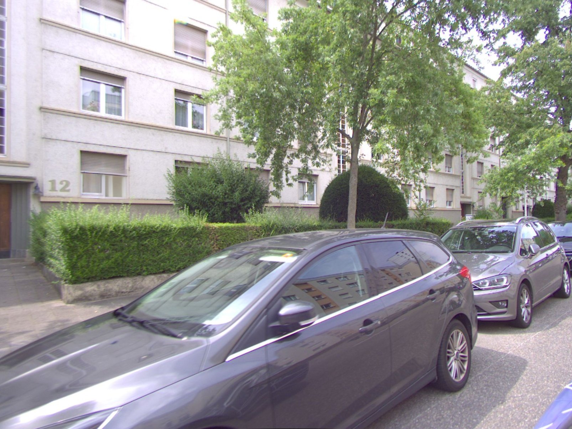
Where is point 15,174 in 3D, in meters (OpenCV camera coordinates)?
(-8.83, -1.25, 11.73)

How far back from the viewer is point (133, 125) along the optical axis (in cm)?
1428

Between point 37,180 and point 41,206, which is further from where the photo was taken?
point 37,180

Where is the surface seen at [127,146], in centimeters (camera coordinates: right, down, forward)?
(-627, -259, 1416)

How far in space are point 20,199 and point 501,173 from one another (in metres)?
22.7

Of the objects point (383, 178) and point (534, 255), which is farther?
point (383, 178)

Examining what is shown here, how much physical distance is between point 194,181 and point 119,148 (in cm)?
467

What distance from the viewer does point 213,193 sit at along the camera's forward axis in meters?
11.0

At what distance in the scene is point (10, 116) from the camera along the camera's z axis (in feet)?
39.8

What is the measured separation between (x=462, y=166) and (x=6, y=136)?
111 feet

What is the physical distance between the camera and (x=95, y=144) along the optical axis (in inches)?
529

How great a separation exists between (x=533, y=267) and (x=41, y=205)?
14.2 m

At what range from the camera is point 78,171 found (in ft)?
42.9

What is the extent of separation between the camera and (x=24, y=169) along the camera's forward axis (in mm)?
12169

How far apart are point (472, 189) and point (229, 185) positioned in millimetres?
30756

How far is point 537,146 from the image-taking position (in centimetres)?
1947

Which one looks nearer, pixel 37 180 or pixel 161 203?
pixel 37 180

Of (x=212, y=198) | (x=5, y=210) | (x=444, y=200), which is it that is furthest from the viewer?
(x=444, y=200)

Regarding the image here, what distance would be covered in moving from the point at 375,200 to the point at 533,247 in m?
9.14

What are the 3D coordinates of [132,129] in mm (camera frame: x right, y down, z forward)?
(-6131, -3273, 14289)

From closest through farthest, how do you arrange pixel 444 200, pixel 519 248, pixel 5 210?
1. pixel 519 248
2. pixel 5 210
3. pixel 444 200

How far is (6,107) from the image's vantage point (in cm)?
1215

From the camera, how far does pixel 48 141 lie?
1250 cm
